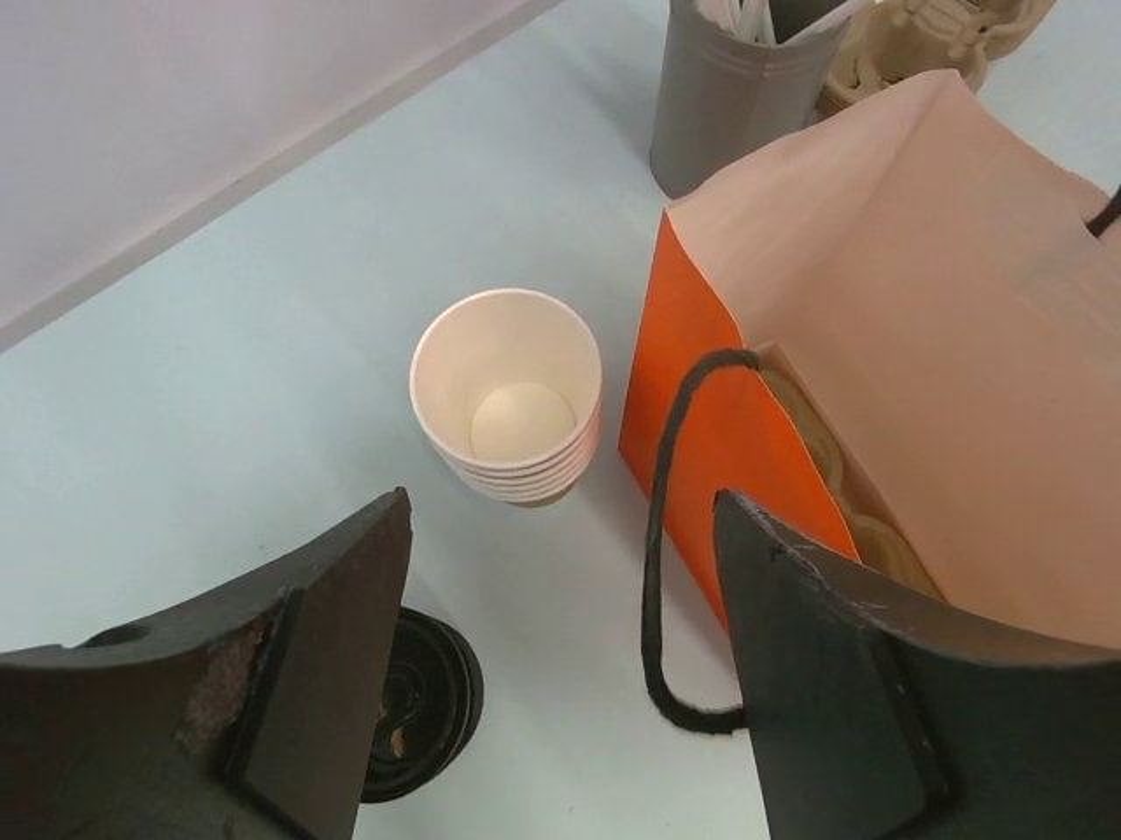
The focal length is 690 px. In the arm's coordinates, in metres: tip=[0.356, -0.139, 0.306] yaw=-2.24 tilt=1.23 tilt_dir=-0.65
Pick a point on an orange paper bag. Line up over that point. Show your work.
Orange paper bag: at (901, 249)
Where the gripper would land: (587, 614)
Error right in the picture ≈ 0.139 m
Error up in the picture ≈ 0.132 m
Picture right, in the arm's axes = (cos(yaw), sin(yaw)) = (cos(-2.24), sin(-2.24)) = (-0.620, -0.784)
Picture up, in the arm's axes = (-sin(yaw), cos(yaw)) = (0.784, -0.620)
Move = error right × picture right + error up × picture up = 0.139 × (-0.620, -0.784) + 0.132 × (0.784, -0.620) = (0.017, -0.191) m
Goal = tip + move = (0.356, -0.139) + (0.017, -0.191) = (0.373, -0.330) m
Length of the move = √(0.017² + (-0.191)²) = 0.192 m
Lined up already (within 0.02 m)? 0.192 ≥ 0.02, so no
